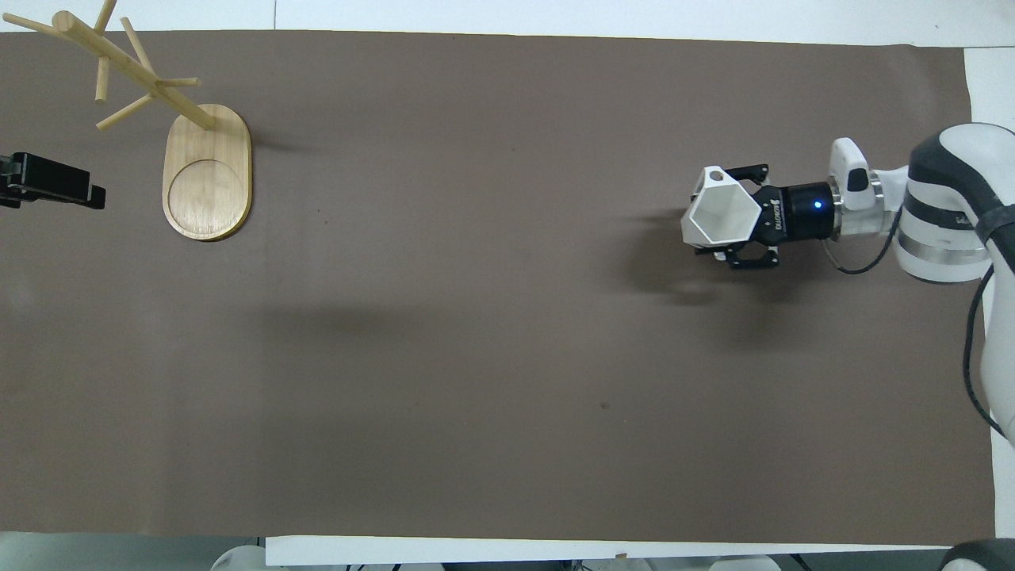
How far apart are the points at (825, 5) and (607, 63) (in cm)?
37.9
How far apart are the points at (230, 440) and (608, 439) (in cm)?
57.7
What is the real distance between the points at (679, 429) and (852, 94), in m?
0.612
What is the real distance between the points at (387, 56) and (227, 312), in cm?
48.0
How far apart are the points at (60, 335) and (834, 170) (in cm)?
113.4
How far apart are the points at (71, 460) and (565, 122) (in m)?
0.924
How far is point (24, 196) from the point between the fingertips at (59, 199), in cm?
7.8
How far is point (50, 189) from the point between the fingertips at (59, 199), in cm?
10.5
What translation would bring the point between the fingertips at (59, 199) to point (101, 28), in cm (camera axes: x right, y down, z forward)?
-2.1, -21.0, 8.3
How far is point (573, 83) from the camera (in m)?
0.881
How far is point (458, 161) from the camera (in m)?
0.872
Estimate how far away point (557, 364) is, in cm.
84.3
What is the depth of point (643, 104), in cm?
87.9
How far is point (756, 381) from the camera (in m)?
0.841
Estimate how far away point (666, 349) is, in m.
0.843
